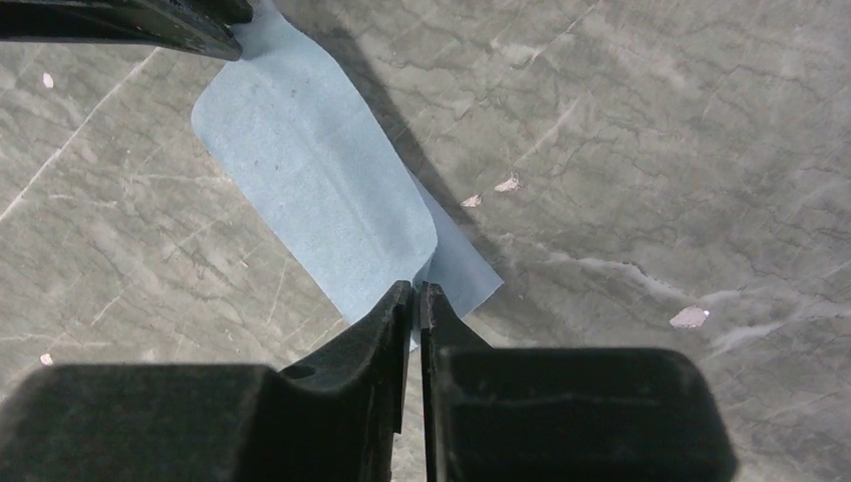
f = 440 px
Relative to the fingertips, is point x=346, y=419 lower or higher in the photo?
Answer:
Lower
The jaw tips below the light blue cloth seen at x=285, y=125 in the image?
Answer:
Yes
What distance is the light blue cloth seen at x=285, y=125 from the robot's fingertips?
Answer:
Around 3.5 inches
